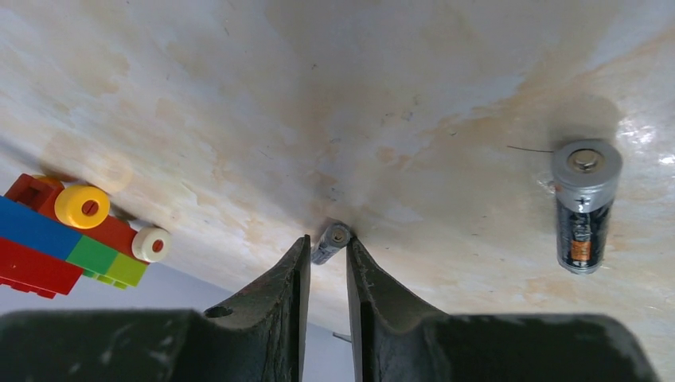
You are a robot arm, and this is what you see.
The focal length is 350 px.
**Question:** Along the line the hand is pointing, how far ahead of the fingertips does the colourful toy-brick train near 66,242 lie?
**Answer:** roughly 3.8 centimeters

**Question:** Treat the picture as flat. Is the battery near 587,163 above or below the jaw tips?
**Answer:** above

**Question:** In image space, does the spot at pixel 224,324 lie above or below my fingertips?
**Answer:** below

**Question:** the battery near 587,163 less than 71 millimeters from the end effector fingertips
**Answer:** nope

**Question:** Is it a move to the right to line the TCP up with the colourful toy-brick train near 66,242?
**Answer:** nope

